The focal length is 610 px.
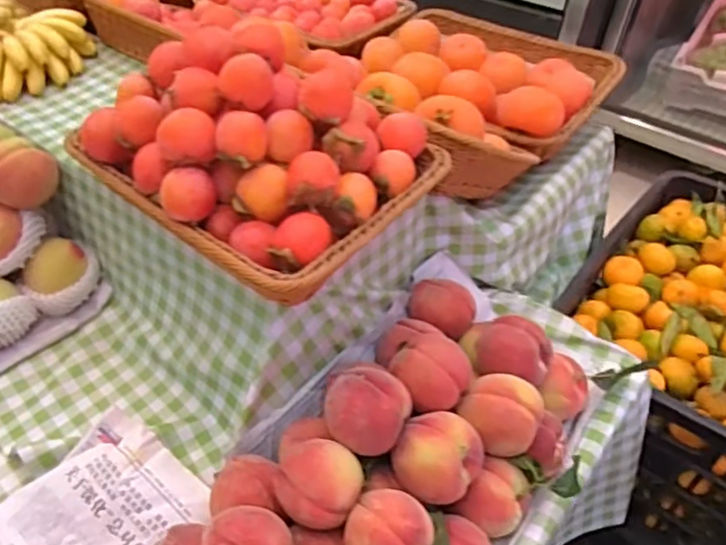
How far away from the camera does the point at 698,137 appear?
161.1 cm

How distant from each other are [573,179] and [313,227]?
0.43m

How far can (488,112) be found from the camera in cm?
77.9

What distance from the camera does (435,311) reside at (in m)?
0.62

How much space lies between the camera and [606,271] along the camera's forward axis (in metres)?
0.86

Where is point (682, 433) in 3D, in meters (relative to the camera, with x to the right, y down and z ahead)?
(0.350, 0.177, 0.717)

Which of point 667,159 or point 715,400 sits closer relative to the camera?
point 715,400

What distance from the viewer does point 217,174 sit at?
50.6 centimetres

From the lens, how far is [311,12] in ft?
3.12

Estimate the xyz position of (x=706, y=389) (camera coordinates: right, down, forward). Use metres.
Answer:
(0.385, 0.132, 0.737)

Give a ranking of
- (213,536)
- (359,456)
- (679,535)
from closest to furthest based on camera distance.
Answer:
(213,536), (359,456), (679,535)

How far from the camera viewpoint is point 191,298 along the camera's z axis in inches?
24.51

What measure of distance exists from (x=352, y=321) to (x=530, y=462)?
0.20 m

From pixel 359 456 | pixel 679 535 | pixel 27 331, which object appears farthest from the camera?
pixel 679 535

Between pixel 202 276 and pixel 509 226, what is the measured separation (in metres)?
0.34

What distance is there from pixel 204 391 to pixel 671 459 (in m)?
0.54

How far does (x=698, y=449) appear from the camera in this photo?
2.331 ft

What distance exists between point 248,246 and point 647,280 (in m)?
0.59

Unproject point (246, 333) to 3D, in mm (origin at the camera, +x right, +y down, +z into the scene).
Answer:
(-113, 58, 582)

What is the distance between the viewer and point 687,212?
0.93 meters

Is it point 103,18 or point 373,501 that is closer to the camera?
point 373,501

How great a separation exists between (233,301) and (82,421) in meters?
0.21

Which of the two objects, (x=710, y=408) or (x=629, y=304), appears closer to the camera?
(x=710, y=408)
